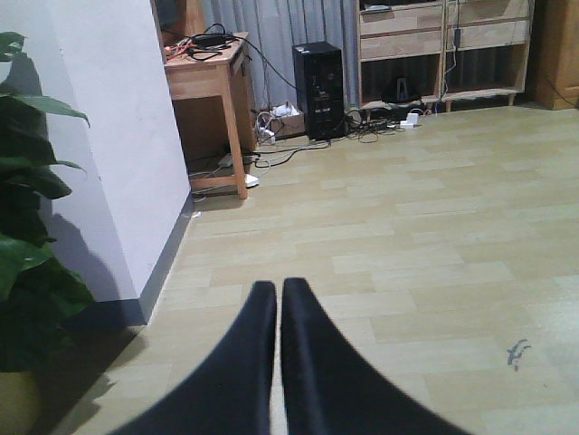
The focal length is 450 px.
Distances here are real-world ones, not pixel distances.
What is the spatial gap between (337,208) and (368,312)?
76.8cm

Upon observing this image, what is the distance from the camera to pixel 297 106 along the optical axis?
3431mm

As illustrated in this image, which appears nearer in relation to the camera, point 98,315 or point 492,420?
point 492,420

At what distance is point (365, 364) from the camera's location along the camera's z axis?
7.7cm

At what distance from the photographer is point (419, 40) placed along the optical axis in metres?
3.123

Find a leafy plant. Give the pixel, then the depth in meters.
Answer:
(26,227), 0.929 meters

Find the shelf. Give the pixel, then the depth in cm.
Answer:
[443, 42], 312.7 cm

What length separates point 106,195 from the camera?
1.270 m

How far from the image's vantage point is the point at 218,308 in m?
1.585

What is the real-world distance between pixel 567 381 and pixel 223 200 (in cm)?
168.6

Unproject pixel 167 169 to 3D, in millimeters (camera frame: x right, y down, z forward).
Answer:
(-486, -125, 1961)

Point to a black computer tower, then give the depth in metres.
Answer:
[318,88], 2.969 metres

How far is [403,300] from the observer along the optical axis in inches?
59.46

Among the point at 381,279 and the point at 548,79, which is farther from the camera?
the point at 548,79

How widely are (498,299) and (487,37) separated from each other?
2302 mm

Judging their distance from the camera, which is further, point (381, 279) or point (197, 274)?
point (197, 274)

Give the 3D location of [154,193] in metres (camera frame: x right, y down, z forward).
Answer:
(-0.490, -0.020, 1.765)

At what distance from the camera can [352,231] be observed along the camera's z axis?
6.449ft

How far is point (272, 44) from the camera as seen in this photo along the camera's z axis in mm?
3534

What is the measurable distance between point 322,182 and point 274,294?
2398 millimetres

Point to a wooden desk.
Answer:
(209, 77)
